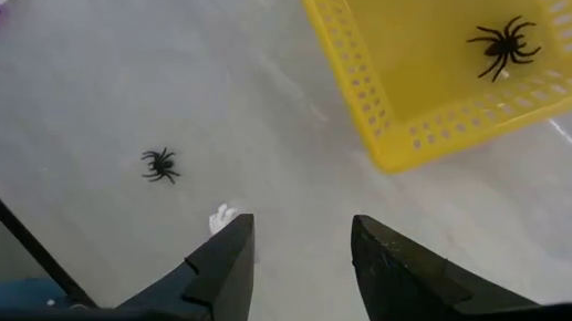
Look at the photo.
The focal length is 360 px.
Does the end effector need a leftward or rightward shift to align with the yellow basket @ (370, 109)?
right

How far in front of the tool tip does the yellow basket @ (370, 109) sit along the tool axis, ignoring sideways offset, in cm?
9

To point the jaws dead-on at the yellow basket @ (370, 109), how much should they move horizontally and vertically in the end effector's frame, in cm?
4 right, then 2 up

